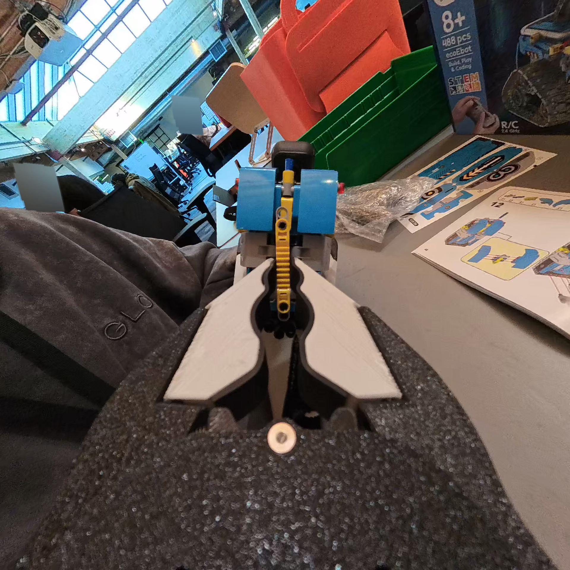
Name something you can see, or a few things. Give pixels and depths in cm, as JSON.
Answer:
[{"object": "yellow toothed rack", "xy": [283, 268], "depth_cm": 13.9}]

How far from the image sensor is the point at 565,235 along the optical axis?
20.6 cm

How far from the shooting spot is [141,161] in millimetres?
4689

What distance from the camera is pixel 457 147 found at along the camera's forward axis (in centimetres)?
38.1

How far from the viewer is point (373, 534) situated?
0.039 metres

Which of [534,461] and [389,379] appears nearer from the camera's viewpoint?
[389,379]

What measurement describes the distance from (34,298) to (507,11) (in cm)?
55.6

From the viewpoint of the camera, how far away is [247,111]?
1.001 meters

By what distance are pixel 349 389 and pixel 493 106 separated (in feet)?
1.494

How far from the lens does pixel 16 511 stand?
0.487ft

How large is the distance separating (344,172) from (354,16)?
13.41 inches

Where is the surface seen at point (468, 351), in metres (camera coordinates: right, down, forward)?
(0.158, 0.057, 0.206)

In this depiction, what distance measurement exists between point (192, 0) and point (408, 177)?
691.5 centimetres

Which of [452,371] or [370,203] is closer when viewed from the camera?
[452,371]

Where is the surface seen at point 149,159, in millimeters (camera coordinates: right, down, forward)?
(-2695, -2494, 4755)

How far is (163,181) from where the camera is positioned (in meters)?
3.963

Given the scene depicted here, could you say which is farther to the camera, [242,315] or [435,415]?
[242,315]

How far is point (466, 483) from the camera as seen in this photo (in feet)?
0.157
